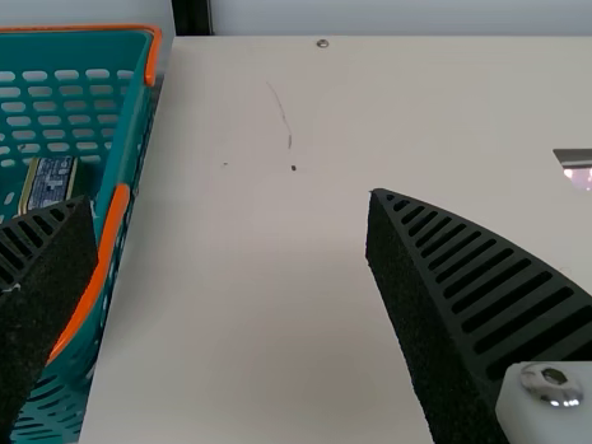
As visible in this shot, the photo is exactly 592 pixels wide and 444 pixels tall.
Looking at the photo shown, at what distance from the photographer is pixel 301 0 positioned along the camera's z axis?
0.57m

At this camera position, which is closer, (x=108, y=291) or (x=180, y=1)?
(x=108, y=291)

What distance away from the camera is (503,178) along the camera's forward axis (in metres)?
0.42

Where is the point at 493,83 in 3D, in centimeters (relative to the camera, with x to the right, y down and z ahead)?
(19.9, -14.1, 51.0)

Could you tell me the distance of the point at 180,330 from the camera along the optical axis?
32.2 cm

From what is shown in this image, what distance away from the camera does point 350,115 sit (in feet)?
1.53

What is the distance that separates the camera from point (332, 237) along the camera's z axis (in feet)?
1.23

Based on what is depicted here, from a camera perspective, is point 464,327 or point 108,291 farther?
point 108,291

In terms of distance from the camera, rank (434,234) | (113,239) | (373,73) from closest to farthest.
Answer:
(434,234), (113,239), (373,73)

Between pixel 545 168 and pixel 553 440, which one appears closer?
pixel 553 440

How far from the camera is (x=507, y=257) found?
0.10 metres

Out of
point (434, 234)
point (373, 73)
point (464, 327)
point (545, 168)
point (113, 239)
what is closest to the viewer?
point (464, 327)

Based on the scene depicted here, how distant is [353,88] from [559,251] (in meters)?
0.24

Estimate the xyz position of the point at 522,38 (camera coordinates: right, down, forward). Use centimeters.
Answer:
(25.6, -20.7, 56.8)

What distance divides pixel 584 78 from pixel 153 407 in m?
0.52

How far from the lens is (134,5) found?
1.850 feet

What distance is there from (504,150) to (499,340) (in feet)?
1.30

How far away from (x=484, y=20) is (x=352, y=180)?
32.9 centimetres

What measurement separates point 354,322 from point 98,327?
0.17 meters

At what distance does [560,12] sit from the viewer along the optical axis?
59.3cm

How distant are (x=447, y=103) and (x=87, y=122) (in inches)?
15.11

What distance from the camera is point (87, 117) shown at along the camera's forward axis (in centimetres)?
53.8

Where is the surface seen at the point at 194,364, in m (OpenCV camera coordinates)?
(-0.063, 0.088, 0.307)
